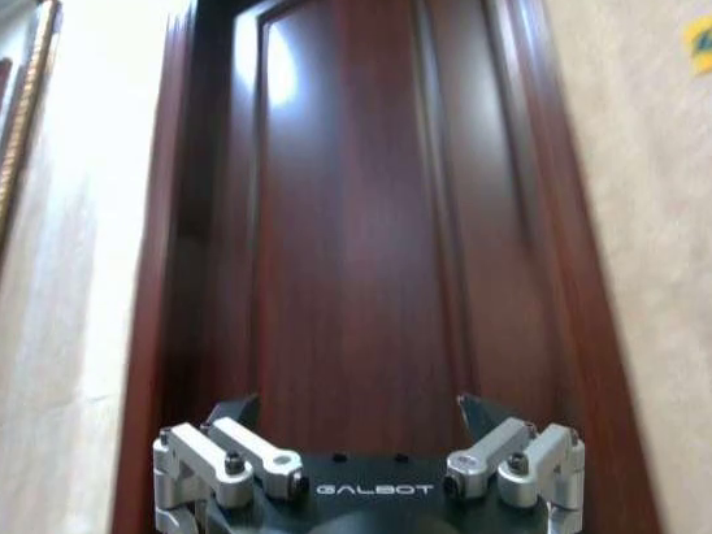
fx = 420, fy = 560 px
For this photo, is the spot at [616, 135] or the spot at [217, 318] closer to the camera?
the spot at [616, 135]
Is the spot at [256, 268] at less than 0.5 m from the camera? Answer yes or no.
no
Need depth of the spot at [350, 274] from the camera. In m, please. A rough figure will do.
0.79 m
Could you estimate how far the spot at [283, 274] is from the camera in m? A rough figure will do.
0.85 m
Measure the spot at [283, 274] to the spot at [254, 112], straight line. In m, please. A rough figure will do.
0.32 m
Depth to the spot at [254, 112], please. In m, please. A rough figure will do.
0.97 m
